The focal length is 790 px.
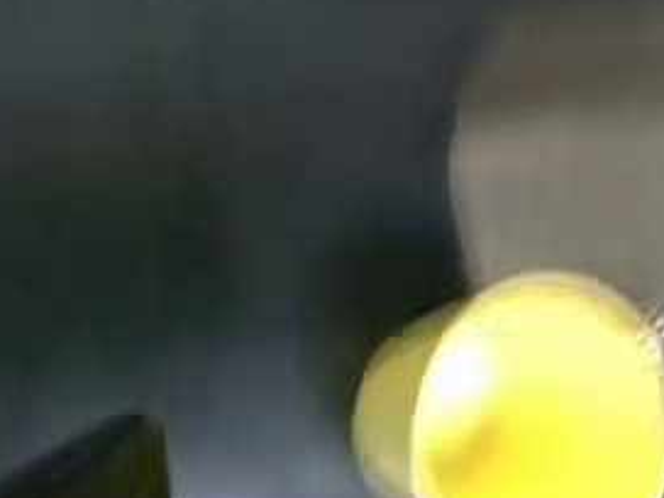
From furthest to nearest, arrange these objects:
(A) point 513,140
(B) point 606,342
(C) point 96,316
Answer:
1. (A) point 513,140
2. (C) point 96,316
3. (B) point 606,342

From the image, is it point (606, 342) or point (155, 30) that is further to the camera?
point (155, 30)

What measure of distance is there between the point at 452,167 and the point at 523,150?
34 millimetres

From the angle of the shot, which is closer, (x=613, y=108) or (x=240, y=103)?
(x=240, y=103)

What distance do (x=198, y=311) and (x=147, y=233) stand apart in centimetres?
3.0

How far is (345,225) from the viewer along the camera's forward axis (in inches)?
11.22

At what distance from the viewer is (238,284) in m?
0.270

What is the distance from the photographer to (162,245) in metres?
0.265

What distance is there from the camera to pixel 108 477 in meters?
0.096

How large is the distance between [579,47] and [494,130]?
6.3 cm

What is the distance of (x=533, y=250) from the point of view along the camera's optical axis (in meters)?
0.308

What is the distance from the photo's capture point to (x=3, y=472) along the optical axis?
0.787 ft

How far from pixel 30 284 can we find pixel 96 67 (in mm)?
74

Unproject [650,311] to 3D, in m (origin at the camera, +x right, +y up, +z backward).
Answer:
(0.135, -0.026, -0.322)

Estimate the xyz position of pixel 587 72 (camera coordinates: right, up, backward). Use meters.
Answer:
(0.111, 0.077, -0.332)

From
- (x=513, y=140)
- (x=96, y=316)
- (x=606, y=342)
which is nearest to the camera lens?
(x=606, y=342)

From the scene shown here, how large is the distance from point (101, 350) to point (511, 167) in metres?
0.166

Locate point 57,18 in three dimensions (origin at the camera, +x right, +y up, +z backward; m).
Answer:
(-0.088, 0.075, -0.267)

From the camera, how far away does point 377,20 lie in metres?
0.304

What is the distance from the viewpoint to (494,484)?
250 millimetres

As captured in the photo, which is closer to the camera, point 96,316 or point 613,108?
point 96,316

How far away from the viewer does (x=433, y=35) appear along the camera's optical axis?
0.311 m

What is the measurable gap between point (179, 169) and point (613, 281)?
0.177 meters
